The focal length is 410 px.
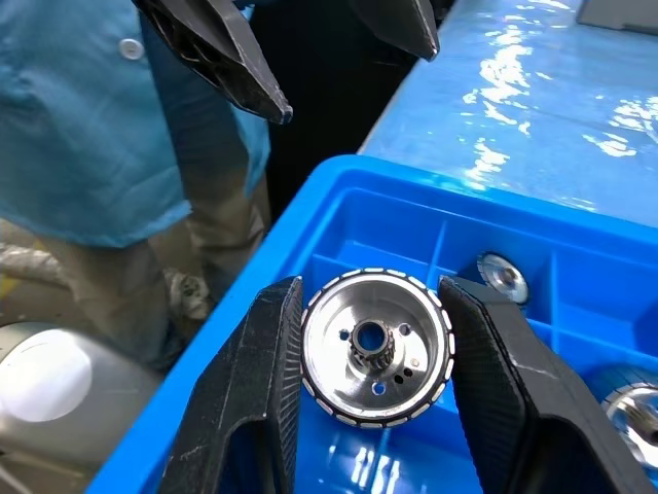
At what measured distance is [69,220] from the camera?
1.584ft

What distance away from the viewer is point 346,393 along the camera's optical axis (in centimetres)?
8.8

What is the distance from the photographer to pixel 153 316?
74.1cm

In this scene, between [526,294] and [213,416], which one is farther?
[526,294]

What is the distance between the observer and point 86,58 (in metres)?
0.38

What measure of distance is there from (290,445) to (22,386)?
0.965 ft

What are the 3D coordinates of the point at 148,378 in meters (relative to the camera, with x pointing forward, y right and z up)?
(0.346, -0.150, -0.113)

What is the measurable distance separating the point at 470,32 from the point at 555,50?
0.369ft

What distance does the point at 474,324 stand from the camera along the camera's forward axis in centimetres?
7.9

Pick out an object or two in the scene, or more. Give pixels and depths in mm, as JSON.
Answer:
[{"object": "metal roller", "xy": [377, 344], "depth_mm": 90}]

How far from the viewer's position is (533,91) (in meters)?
0.43

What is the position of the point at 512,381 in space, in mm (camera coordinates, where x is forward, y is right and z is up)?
(63, 30, -21)

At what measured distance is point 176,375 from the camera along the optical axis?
0.14 meters

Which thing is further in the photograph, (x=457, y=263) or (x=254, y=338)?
(x=457, y=263)

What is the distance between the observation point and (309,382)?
89mm

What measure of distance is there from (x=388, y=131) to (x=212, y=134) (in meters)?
0.30

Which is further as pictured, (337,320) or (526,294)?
(526,294)

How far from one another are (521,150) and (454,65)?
180 millimetres
